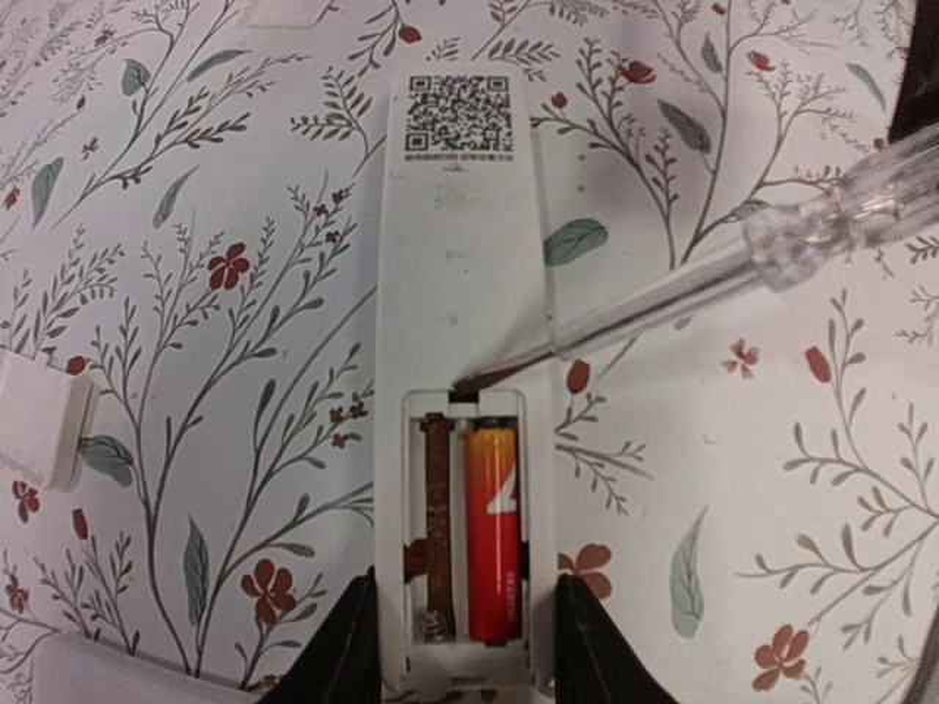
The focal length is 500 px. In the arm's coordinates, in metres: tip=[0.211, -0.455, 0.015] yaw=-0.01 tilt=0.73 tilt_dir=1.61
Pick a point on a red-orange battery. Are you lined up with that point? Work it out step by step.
Red-orange battery: pixel (493, 571)
Spot straight below the gripper: (467, 599)
Offset right in the image ≈ 0.006 m
Offset up in the image ≈ 0.007 m
Image right, in the arm's axes = (cos(yaw), sin(yaw)) = (cos(-0.01), sin(-0.01)) = (1.000, -0.010)
Image up, in the arm's axes = (-sin(yaw), cos(yaw)) = (0.010, 1.000)
Move = offset right · image right + offset up · image up = 0.006 · (1.000, -0.010) + 0.007 · (0.010, 1.000) = (0.006, 0.007) m
Goal = tip + move = (0.211, -0.455) + (0.006, 0.007) = (0.217, -0.448) m
Length of the move = √(0.006² + 0.007²) = 0.009 m
Lined up (within 0.02 m)? 0.009 < 0.02, so yes
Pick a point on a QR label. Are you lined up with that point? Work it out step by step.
QR label: pixel (458, 113)
Spot straight below the gripper: (467, 599)
Offset right in the image ≈ -0.001 m
Offset up in the image ≈ 0.108 m
Image right, in the arm's axes = (cos(yaw), sin(yaw)) = (cos(-0.01), sin(-0.01)) = (1.000, -0.010)
Image up, in the arm's axes = (-sin(yaw), cos(yaw)) = (0.010, 1.000)
Move = offset right · image right + offset up · image up = -0.001 · (1.000, -0.010) + 0.108 · (0.010, 1.000) = (0.000, 0.108) m
Goal = tip + move = (0.211, -0.455) + (0.000, 0.108) = (0.211, -0.347) m
Length of the move = √(0.000² + 0.108²) = 0.108 m
Lined up (within 0.02 m)? 0.108 ≥ 0.02, so no
